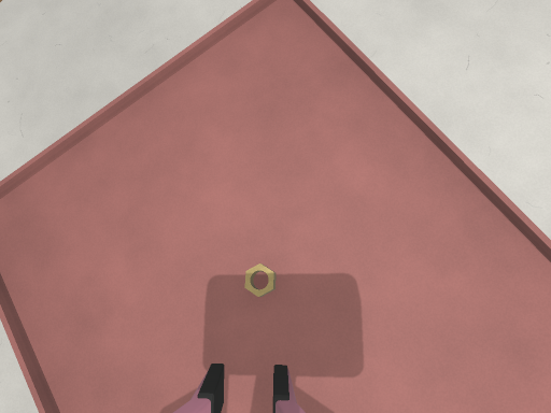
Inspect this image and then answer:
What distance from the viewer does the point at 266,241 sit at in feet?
0.546

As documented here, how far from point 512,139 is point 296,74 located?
0.109m

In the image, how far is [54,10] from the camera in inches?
8.97

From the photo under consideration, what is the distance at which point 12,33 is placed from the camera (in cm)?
22.8

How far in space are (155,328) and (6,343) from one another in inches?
3.20

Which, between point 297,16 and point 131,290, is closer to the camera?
point 131,290

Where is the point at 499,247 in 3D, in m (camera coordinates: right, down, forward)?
(0.097, 0.018, 0.151)

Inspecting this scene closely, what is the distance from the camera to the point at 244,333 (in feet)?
0.518

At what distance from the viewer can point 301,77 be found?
185mm

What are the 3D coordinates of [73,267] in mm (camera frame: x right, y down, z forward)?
(-103, 31, 178)

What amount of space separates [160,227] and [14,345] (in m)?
0.086

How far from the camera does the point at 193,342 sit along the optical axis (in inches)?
6.31

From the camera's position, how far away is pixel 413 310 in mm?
150

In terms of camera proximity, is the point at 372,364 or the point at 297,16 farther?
the point at 297,16

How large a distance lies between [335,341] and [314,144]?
93 millimetres

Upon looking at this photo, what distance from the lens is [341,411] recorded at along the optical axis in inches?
5.69

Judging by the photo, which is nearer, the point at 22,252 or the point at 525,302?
the point at 525,302
